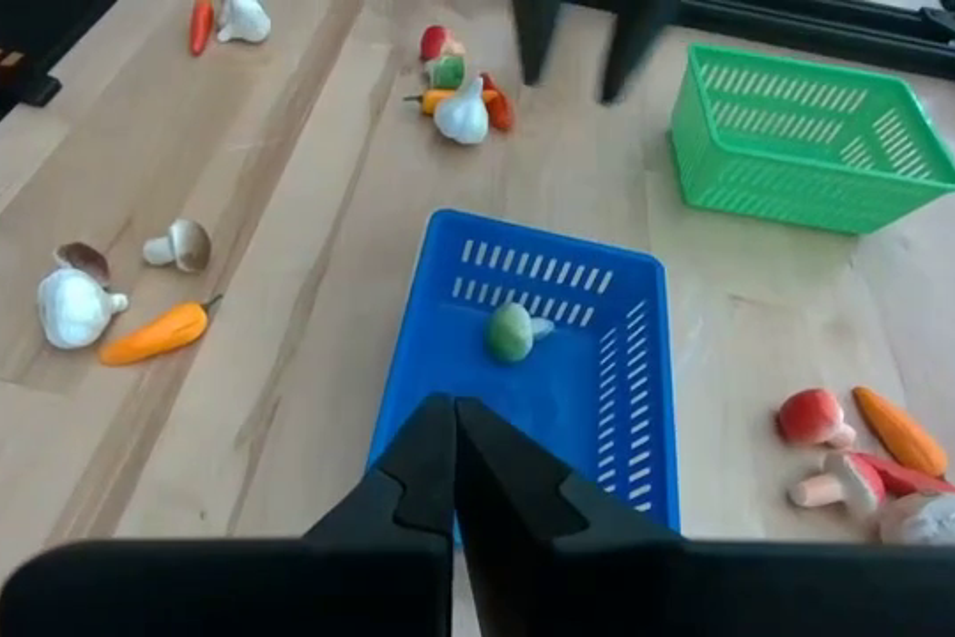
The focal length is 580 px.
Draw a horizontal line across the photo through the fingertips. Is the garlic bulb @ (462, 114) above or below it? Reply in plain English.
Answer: The garlic bulb @ (462, 114) appears above the fingertips in the photo.
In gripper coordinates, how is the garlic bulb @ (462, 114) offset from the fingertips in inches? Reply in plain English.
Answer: Looks like 1 inch to the right, 2 inches up and 12 inches forward.
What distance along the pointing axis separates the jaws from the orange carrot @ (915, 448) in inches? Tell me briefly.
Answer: 6 inches more.
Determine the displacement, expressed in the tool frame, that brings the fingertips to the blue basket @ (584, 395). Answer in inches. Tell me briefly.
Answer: Go 3 inches right, 3 inches down and 6 inches forward.
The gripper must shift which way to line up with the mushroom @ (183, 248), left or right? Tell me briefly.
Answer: I'd say left.
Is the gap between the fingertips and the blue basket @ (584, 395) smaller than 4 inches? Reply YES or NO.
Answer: NO.
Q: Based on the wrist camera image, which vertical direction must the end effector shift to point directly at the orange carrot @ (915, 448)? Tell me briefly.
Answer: Down in the wrist-cam view.
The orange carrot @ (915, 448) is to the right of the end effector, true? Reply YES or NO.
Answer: YES.
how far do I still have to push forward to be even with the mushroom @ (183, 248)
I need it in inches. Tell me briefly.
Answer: 8 inches from the fingertips.
